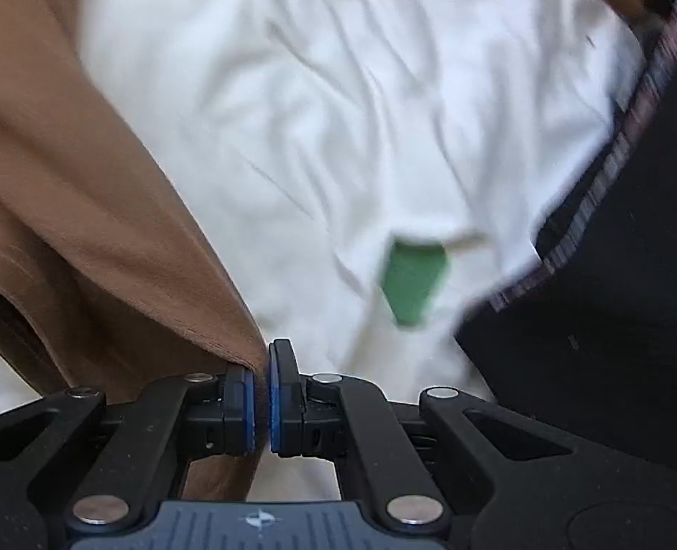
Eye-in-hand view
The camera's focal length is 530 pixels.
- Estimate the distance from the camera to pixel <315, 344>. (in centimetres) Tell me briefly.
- Close to 25.9 cm.
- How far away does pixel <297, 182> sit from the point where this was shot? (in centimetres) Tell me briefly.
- Depth: 26.9 cm.
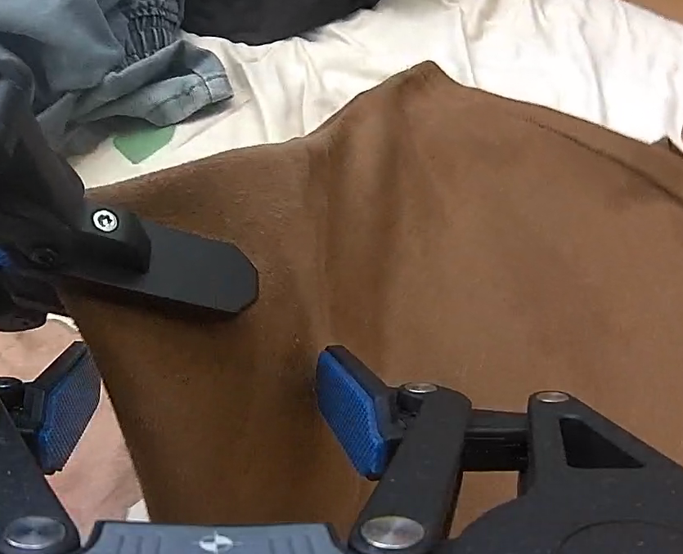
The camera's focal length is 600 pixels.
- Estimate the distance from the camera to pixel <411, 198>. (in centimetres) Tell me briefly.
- Close to 32.7 cm.
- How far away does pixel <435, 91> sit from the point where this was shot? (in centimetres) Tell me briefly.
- Depth: 37.1 cm.
